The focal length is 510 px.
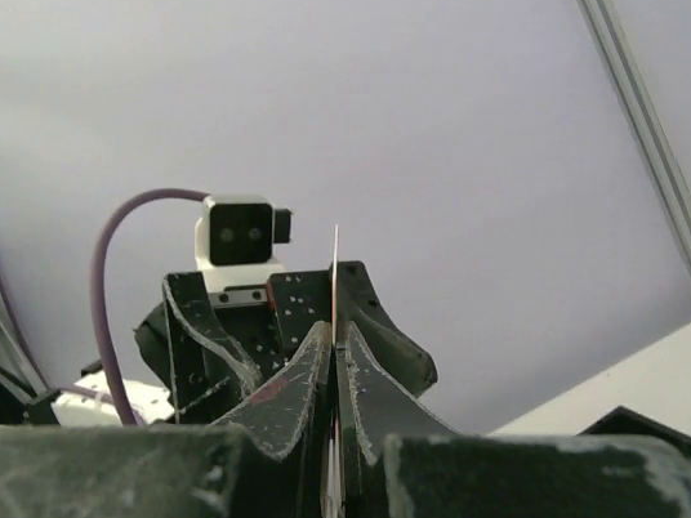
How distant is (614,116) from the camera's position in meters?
0.81

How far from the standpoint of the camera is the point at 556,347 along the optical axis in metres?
0.85

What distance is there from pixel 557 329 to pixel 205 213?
71.0 cm

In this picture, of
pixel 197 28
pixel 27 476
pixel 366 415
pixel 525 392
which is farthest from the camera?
pixel 525 392

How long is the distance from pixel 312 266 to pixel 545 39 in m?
0.51

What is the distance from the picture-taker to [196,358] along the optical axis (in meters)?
0.26

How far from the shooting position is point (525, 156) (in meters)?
0.81

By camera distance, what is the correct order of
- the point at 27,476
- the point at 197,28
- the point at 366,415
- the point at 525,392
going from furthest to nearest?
the point at 525,392 → the point at 197,28 → the point at 366,415 → the point at 27,476

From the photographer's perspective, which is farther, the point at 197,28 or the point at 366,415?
the point at 197,28

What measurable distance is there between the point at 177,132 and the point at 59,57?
18.8 cm

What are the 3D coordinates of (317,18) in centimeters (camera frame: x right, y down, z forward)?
(-4.1, -35.6, 74.7)

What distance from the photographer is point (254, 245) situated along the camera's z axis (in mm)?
326

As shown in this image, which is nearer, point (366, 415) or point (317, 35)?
point (366, 415)

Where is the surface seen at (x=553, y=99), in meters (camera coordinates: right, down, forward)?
(0.332, -0.254, 0.799)

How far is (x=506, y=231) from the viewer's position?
2.677 ft

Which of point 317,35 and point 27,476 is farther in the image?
point 317,35

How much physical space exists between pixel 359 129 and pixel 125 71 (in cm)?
34.8

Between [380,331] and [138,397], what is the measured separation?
310 mm

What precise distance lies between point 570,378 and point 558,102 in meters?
0.46

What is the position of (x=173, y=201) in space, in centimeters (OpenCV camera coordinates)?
(-25.2, -8.4, 74.1)

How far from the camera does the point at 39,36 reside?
705mm

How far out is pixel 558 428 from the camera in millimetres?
711

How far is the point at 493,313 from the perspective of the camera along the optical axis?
32.66 inches
